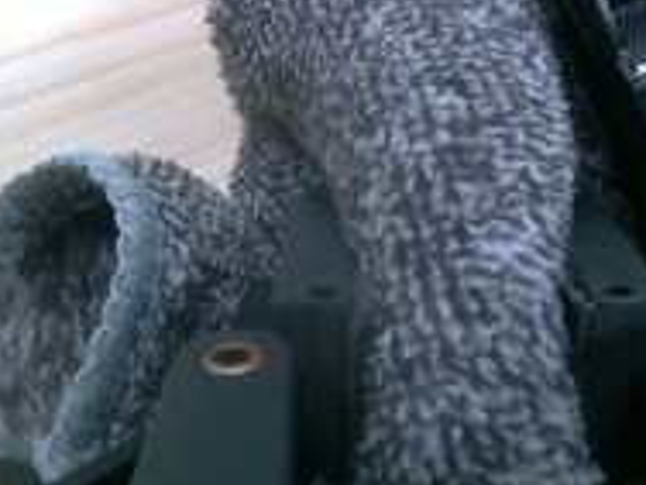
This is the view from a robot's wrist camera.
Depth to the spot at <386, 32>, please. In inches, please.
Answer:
It's roughly 3.5 in from the lens.
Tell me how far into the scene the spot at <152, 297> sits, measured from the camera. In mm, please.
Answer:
Its depth is about 96 mm.
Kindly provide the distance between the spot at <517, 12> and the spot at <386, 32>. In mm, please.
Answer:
17 mm or so.
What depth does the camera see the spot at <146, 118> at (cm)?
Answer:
Approximately 20.6 cm.
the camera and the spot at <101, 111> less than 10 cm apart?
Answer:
Nope
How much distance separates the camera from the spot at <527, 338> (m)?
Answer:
I'd estimate 0.070 m.
